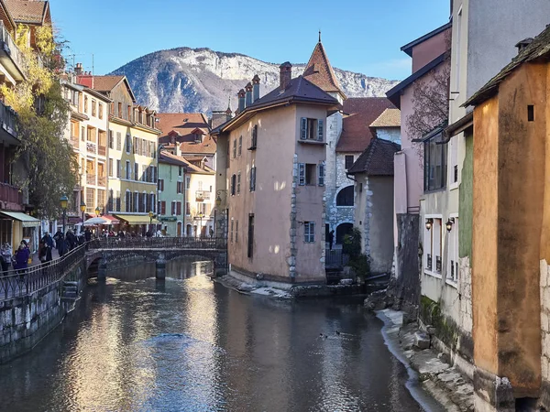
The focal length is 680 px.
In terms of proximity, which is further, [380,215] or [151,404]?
[380,215]

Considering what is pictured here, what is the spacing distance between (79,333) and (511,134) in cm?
1853

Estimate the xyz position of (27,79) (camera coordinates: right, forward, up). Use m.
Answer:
(-11.05, 30.27, 5.66)

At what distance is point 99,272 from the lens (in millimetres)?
45625

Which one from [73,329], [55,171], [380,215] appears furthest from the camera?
[380,215]

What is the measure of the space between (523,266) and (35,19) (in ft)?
90.0

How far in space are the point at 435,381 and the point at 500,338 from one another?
5858 millimetres

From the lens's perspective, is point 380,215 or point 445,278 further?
point 380,215

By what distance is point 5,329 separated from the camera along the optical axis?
1905 centimetres

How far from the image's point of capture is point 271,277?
126 feet

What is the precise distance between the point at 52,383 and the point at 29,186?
54.3 ft

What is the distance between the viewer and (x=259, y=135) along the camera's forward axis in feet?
132

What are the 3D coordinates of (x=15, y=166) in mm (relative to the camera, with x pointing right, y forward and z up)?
(-12081, 31562, 1854)

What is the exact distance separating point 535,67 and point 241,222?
3345 cm

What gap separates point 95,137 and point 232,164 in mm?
15472

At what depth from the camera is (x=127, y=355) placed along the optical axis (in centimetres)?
2150

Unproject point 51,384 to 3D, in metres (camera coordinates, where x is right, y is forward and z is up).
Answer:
(-5.79, 17.62, -4.65)

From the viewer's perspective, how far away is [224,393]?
56.9 ft

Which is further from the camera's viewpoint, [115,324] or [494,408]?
[115,324]

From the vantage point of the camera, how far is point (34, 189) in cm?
3234

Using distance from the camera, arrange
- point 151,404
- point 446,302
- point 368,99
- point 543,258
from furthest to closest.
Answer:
point 368,99
point 446,302
point 151,404
point 543,258

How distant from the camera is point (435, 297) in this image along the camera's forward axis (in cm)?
2089

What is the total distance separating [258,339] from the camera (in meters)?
24.9
